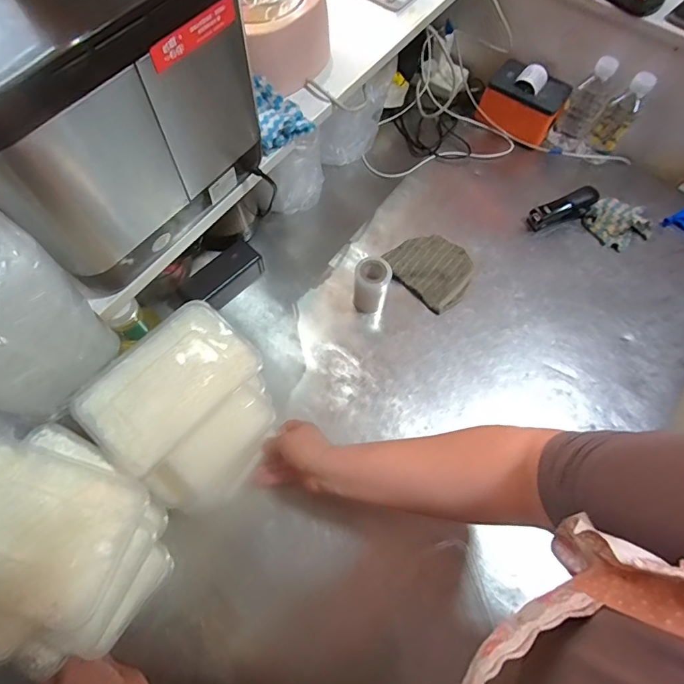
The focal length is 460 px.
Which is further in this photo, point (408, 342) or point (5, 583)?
point (408, 342)

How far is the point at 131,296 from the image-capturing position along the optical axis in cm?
48.9

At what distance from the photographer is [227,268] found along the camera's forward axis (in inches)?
26.84

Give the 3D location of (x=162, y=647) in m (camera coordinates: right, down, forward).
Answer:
(-0.208, 0.351, 0.549)

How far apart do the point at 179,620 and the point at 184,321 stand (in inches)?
14.08

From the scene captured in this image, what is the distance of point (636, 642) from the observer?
8.96 inches

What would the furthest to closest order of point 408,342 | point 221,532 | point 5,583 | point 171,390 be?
point 408,342 > point 221,532 > point 171,390 > point 5,583

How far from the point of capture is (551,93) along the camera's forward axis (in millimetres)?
784

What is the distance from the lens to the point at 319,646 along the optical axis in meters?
0.563

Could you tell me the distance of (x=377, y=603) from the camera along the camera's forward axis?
0.568 m

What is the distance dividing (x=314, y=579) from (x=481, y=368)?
0.367 m

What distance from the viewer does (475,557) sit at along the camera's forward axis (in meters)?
0.592

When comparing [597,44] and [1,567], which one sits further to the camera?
[597,44]

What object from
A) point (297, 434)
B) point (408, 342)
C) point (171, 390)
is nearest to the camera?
point (171, 390)

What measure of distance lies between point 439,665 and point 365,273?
48.8 centimetres

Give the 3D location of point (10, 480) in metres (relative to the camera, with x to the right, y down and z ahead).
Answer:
(-0.279, 0.115, 0.389)

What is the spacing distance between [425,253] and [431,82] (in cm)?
38.4

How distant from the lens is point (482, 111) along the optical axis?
2.761 feet

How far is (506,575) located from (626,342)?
0.395m

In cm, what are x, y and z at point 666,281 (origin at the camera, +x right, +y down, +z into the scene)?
(53.2, -10.2, 75.3)

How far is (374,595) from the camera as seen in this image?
1.875 feet

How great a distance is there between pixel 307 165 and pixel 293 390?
351 mm

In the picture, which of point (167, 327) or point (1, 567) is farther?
point (167, 327)
